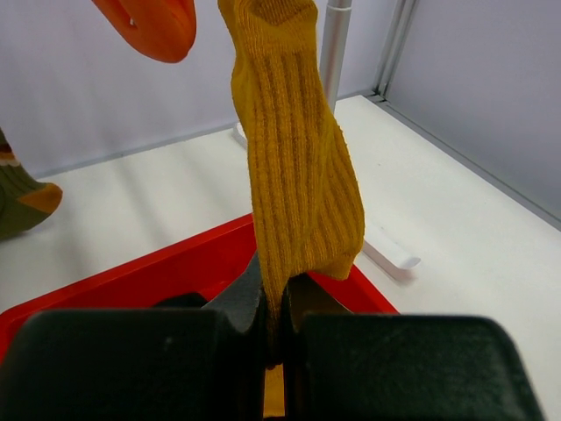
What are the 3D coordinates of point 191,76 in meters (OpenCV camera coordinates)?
(-0.141, -0.214, 0.540)

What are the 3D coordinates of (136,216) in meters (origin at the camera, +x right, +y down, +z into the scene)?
(-0.190, 0.005, 0.450)

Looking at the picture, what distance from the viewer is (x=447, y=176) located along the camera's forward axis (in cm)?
57.0

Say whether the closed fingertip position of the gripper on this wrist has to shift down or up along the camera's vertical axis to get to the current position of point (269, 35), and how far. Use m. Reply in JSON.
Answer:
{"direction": "up", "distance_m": 0.059}

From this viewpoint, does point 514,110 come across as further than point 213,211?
Yes

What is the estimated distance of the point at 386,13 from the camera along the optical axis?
68.2cm

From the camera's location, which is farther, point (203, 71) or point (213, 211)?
point (203, 71)

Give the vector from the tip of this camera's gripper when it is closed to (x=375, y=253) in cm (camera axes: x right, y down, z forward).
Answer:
(12.0, 3.3, 27.6)

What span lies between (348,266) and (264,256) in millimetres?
36

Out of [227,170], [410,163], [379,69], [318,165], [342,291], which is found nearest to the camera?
[318,165]

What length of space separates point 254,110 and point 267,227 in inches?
1.17

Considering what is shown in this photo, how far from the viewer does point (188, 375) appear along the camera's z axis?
0.101ft

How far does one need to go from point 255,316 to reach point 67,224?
44.3cm

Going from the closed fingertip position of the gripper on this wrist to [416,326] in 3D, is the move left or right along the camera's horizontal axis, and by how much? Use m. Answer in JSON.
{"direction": "right", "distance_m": 0.017}

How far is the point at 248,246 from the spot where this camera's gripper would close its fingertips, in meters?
0.229

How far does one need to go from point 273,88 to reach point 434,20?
0.729m

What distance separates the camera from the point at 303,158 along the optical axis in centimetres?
8.8

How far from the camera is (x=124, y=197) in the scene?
1.544ft

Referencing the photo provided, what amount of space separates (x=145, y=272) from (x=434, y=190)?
0.440 metres

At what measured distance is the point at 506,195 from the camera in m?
0.555

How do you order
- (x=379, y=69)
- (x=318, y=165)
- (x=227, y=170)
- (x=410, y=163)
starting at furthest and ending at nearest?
(x=379, y=69)
(x=410, y=163)
(x=227, y=170)
(x=318, y=165)

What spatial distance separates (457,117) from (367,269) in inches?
17.47

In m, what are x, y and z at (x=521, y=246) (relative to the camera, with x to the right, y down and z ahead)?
(0.333, 0.048, 0.472)

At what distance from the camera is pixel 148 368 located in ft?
0.102

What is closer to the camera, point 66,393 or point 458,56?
point 66,393

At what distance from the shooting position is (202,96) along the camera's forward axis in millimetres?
573

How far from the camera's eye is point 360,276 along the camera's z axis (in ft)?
1.054
